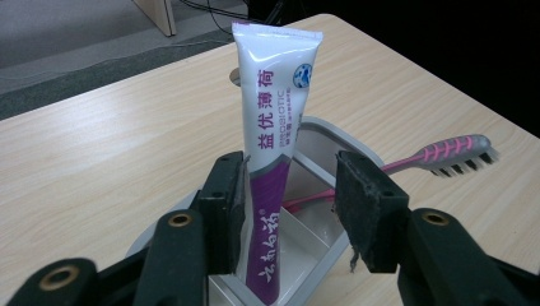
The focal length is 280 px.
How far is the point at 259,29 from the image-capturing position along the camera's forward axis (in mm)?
126

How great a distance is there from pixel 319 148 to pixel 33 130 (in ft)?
1.039

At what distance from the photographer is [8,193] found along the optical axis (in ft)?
0.847

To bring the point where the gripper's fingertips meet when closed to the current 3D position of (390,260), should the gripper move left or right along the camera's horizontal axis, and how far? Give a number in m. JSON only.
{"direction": "right", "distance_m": 0.023}

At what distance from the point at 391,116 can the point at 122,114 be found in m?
0.338

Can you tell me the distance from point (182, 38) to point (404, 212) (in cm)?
165.7

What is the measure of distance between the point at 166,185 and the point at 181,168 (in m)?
0.023

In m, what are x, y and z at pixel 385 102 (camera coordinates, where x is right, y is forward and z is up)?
(0.158, 0.379, 0.069)

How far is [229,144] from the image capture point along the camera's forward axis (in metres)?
0.315

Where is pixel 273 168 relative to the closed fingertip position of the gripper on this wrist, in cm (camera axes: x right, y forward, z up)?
(-0.8, 3.0, -0.1)

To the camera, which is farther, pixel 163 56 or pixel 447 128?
pixel 163 56

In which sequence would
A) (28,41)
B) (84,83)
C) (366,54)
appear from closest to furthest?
(366,54)
(84,83)
(28,41)

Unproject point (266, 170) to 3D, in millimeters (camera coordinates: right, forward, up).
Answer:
(-2, 143, -9)

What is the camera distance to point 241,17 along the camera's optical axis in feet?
5.558

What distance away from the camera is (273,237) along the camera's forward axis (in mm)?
159

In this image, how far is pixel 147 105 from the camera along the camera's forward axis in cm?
34.2

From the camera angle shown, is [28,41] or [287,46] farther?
[28,41]

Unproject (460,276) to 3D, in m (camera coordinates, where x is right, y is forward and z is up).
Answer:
(0.035, 0.050, -0.022)

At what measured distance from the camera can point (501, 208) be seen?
0.954 ft

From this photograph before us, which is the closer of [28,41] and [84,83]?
[84,83]

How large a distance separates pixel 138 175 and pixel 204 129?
0.290 ft

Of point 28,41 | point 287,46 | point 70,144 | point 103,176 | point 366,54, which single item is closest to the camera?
point 287,46

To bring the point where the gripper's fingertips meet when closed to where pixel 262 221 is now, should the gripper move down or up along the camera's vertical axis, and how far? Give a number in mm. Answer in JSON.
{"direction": "down", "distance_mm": 30}

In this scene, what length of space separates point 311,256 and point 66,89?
138.1 cm

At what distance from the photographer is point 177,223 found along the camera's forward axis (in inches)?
2.72

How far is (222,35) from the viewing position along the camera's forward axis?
1.566 meters

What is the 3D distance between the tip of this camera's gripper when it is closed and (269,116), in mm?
35
